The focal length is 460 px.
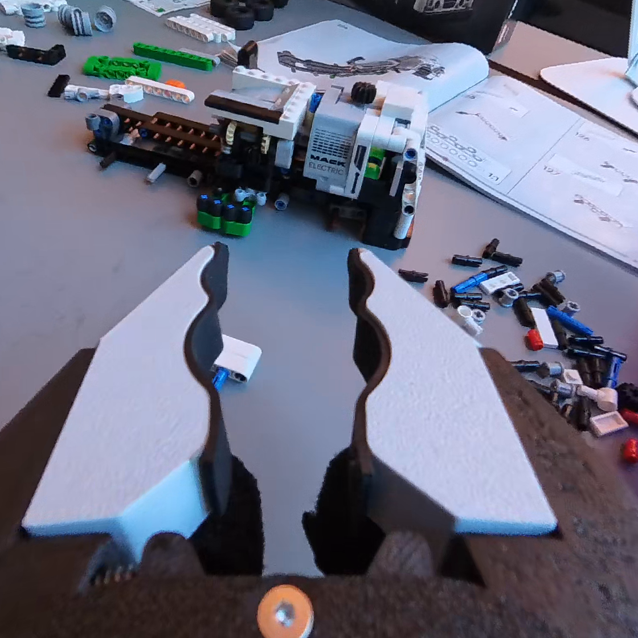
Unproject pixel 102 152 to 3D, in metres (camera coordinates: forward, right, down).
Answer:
(0.283, -0.141, -0.109)

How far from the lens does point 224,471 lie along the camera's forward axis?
0.081 m

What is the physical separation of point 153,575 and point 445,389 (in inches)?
2.17

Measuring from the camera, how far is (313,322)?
0.227 meters

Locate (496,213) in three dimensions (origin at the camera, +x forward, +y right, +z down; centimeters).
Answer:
(31.0, 11.6, -7.2)

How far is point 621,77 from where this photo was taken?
0.491 meters

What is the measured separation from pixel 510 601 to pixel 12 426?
0.077 meters

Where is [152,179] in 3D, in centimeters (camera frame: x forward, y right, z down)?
(27.0, -10.2, -8.6)

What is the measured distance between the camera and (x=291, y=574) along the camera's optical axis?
0.526 feet

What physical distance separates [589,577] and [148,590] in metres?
0.053

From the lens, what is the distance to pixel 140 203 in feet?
0.862

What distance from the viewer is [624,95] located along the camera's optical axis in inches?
18.19

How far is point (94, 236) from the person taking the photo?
0.240m

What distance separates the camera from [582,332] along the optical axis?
9.65 inches

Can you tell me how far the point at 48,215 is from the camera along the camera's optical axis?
0.803 feet
